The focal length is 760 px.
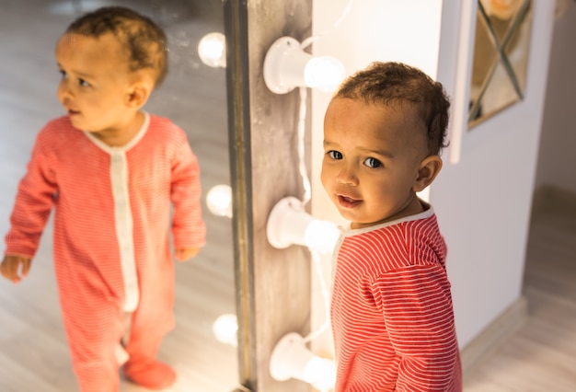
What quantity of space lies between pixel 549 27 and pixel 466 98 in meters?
0.48

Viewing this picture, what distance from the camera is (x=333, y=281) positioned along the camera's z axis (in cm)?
124

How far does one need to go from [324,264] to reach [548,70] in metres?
1.37

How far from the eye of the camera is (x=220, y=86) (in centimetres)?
137

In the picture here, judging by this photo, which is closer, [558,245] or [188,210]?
[188,210]

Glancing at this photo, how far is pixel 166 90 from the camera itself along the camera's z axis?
4.03ft

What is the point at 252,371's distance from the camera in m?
1.64

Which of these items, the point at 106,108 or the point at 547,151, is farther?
the point at 547,151

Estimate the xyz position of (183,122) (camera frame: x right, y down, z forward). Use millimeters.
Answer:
(-176, -123, 1289)

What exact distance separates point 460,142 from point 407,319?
572 millimetres

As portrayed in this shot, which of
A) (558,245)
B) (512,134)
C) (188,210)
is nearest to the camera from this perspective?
(188,210)

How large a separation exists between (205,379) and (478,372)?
29.5 inches

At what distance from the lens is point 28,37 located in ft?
3.47

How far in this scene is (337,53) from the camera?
149 cm

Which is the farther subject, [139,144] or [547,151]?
[547,151]

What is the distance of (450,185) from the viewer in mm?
1613

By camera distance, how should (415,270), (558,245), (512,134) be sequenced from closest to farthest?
(415,270) → (512,134) → (558,245)

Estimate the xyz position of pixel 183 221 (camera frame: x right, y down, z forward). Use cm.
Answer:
(-19, 4, 136)

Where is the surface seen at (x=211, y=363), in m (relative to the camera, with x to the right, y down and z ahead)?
(-0.16, 0.35, 1.57)

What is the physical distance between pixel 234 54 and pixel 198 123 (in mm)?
144

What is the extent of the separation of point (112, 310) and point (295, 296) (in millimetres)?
491

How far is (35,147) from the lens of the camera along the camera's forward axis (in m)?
1.12

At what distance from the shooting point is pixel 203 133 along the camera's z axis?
1.36 meters
